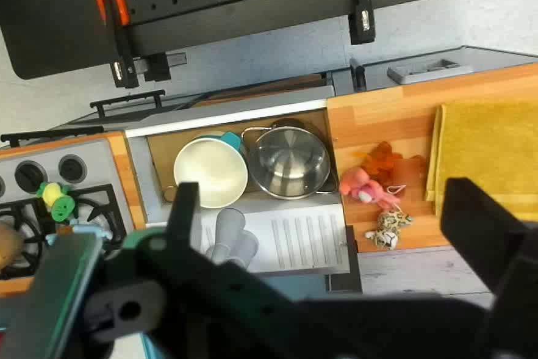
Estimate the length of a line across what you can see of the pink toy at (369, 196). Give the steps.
Actual size ~ 7.9 cm
Edge pixels: (343, 174), (386, 210)
Size in the image = sqrt((386 - 343)**2 + (210 - 174)**2) = 56 px
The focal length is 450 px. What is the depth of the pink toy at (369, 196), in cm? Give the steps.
Distance = focal length * actual size / size in the image = 450 * 7.9 / 56 = 63.5 cm
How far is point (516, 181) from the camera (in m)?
0.607
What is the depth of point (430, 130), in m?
0.629
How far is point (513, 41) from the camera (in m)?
1.119
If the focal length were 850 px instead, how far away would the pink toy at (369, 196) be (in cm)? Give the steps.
Distance = focal length * actual size / size in the image = 850 * 7.9 / 56 = 119.9 cm
